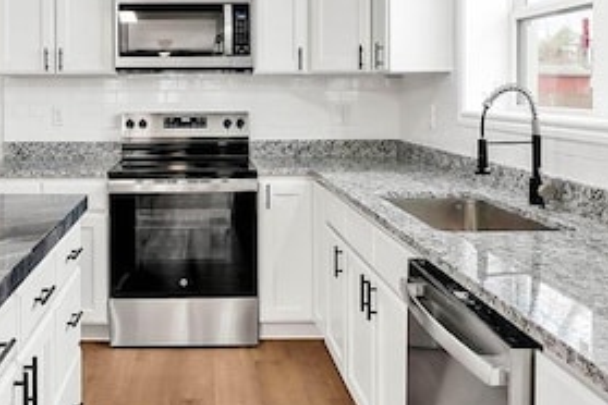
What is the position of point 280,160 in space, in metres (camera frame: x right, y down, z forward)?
(-0.15, -0.26, 3.81)

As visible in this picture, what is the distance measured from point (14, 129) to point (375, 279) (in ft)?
8.17

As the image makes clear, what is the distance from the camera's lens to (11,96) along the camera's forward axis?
3633 mm

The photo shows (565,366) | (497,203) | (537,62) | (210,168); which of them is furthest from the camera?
(210,168)

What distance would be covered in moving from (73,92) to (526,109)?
8.09ft

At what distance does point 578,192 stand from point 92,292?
2.27 m

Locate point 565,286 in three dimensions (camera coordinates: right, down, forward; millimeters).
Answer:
(532, 160, 1465)

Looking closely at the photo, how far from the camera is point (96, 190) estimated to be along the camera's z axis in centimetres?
321

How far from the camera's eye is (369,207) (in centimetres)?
230

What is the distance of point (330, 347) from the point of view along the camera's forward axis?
318 cm

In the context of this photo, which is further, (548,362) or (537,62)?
(537,62)

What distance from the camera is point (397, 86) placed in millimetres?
3946

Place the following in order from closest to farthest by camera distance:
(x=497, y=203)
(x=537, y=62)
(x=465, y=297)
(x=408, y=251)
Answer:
(x=465, y=297)
(x=408, y=251)
(x=497, y=203)
(x=537, y=62)

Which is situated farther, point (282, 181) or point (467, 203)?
point (282, 181)

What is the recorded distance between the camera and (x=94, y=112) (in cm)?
368

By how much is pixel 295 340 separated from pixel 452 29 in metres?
1.78

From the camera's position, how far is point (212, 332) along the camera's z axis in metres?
3.36

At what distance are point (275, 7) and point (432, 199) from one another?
4.95 feet

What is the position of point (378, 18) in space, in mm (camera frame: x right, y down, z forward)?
(373, -950, 3258)

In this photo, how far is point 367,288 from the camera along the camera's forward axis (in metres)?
2.40

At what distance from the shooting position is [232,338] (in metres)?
3.38

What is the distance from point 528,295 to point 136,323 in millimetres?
2327
